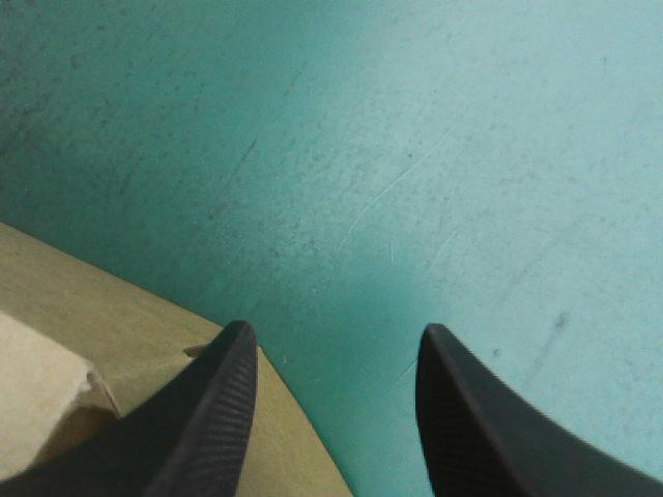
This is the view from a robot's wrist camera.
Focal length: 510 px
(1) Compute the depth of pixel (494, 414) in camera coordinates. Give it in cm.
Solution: 8.2
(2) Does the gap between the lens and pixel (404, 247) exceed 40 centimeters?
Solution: no
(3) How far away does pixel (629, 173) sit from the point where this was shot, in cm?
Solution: 27.3
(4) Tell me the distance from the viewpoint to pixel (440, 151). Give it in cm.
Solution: 28.1
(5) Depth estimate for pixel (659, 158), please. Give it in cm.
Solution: 27.2
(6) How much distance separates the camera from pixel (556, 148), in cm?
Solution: 27.7
